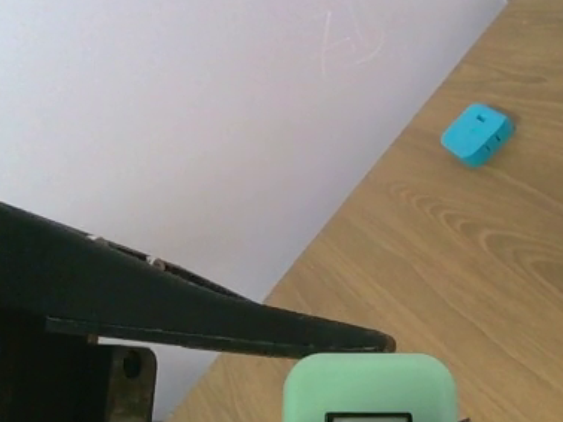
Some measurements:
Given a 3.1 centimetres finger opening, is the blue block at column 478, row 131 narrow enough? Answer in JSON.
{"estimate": false}
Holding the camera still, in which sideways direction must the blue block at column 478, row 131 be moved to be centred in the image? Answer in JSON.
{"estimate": "left"}
